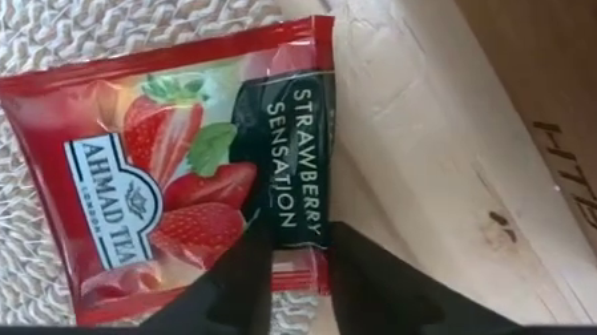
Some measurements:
What distance is the spot at x=126, y=253 from the camera at (inches)?
Answer:
about 3.9 inches
Estimate depth: the spot at x=282, y=243. Use inches.
Answer:
about 3.9 inches
Between the spot at x=408, y=17 and the red strawberry tea sachet near x=180, y=173, how far is it (inches)?
Answer:
about 2.5 inches
What is the depth value of the spot at x=384, y=302 (inches)?
Answer:
about 2.8 inches
Please report the distance between the lens and the red strawberry tea sachet near x=180, y=173. Use inches.
Answer:
about 3.7 inches
